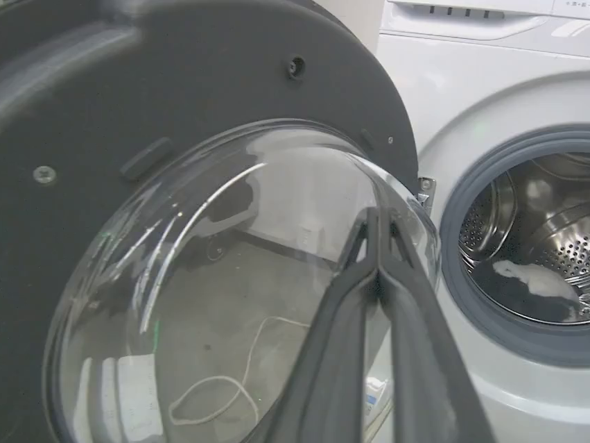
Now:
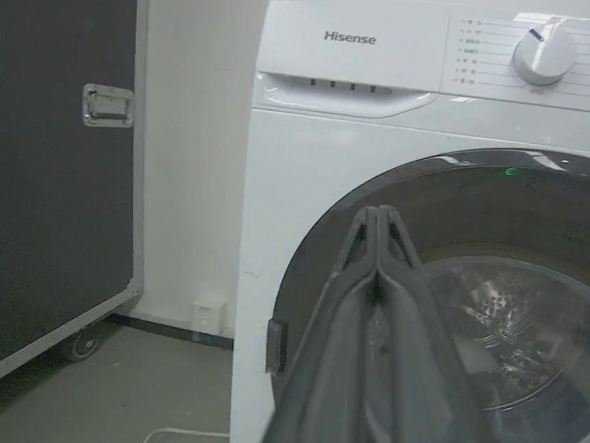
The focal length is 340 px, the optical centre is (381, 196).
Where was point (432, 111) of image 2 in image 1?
[541, 33]
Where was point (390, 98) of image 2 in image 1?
[503, 21]
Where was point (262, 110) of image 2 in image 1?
[388, 36]
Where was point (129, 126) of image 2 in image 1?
hidden
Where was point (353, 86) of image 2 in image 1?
[468, 11]
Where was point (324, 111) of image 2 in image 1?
[441, 35]
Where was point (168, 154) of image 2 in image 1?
hidden
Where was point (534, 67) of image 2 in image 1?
out of view
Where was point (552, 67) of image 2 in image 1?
out of view
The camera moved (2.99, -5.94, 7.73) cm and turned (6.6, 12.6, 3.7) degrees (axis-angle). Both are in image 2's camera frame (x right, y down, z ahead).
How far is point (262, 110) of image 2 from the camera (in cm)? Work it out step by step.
Match in image 1: (388, 36)
Lens distortion: small
Without the rotation = (388, 36) rotated by (-6.6, -12.6, -3.7) degrees = (305, 81)
Shift in x = 305 - 262 = 43 px
Pixels from centre = 305 - 381 = -76 px
Depth = (focal length * move right - pixels from centre * move ahead) / shift = (340 * 2.99 - (-76) * 7.73) / 43 = (1016.6 - (-587.48)) / 43 = 1604.08 / 43 = 37.3 cm
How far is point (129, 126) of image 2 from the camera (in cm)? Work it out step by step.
Match in image 1: hidden, so can't triangulate
Estimated depth: about 92.0 cm
